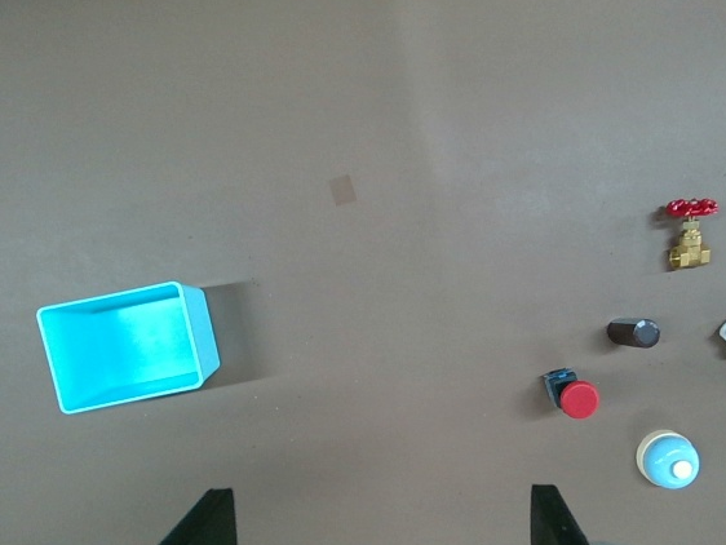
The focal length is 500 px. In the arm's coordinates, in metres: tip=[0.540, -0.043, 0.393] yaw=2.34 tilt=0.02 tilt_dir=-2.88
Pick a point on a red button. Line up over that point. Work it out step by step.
Red button: pixel (581, 397)
Spot straight below the gripper: (405, 339)
Gap right in the picture: about 0.177 m
Gap up in the picture: about -0.053 m
Picture right, in the arm's axes = (cos(yaw), sin(yaw)) = (cos(2.34), sin(2.34)) = (-0.696, 0.718)
Picture up, in the arm's axes = (-sin(yaw), cos(yaw)) = (-0.718, -0.696)
Move = gap right * picture right + gap up * picture up = 0.177 * (-0.696, 0.718) + (-0.053) * (-0.718, -0.696) = (-0.085, 0.164) m
New position = tip + move = (0.540, -0.043) + (-0.085, 0.164) = (0.455, 0.121) m
Length of the move = sqrt((-0.085)^2 + 0.164^2) = 0.185 m
Already lined up (within 0.02 m)? 0.185 >= 0.02, so no
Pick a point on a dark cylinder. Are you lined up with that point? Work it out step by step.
Dark cylinder: pixel (629, 332)
Spot straight below the gripper: (405, 339)
Gap right in the picture: about 0.235 m
Gap up in the picture: about 0.009 m
Picture right, in the arm's axes = (cos(yaw), sin(yaw)) = (cos(2.34), sin(2.34)) = (-0.696, 0.718)
Picture up, in the arm's axes = (-sin(yaw), cos(yaw)) = (-0.718, -0.696)
Move = gap right * picture right + gap up * picture up = 0.235 * (-0.696, 0.718) + 0.009 * (-0.718, -0.696) = (-0.170, 0.162) m
New position = tip + move = (0.540, -0.043) + (-0.170, 0.162) = (0.370, 0.119) m
Length of the move = sqrt((-0.170)^2 + 0.162^2) = 0.235 m
Lined up (within 0.02 m)? 0.235 >= 0.02, so no
